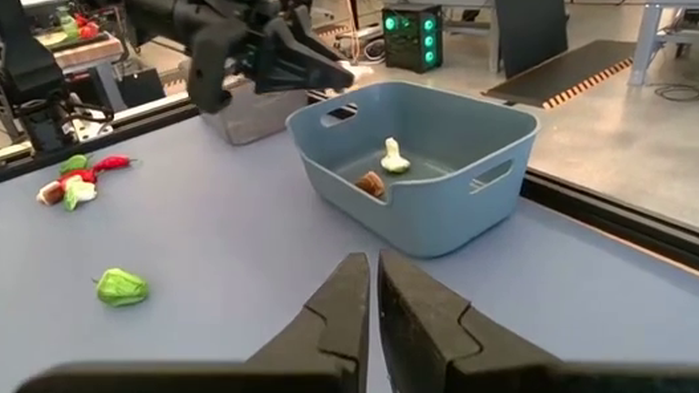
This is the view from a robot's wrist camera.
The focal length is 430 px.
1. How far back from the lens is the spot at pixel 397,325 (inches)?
about 3 inches
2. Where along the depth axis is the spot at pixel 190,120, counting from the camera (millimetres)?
about 708 millimetres
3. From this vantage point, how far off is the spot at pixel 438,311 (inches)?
about 3 inches
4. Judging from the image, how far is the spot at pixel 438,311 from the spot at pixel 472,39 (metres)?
about 5.03 metres
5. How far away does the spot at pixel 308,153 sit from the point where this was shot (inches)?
about 18 inches
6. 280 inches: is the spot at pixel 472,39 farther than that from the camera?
no
